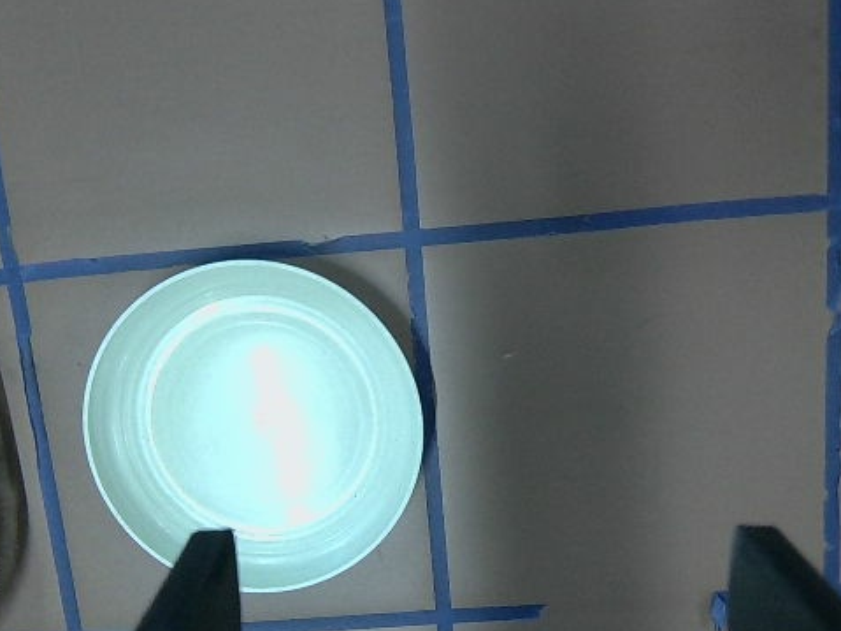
gripper to the plate at (251, 408): go left or go right?
Answer: Relative to my fingers, the plate at (251, 408) is on my left.
Along the approach direction, how far is the plate at (251, 408) past the fingertips? I need it in mm.
Answer: Along the tool axis, the plate at (251, 408) sits beyond the tool tip by 317 millimeters.
